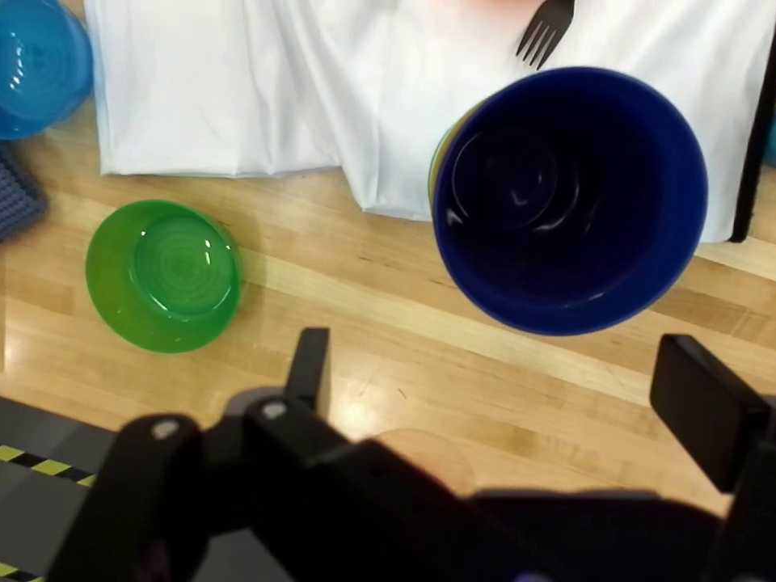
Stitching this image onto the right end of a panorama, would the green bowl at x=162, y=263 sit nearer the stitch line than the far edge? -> yes
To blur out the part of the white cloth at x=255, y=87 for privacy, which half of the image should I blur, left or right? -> left
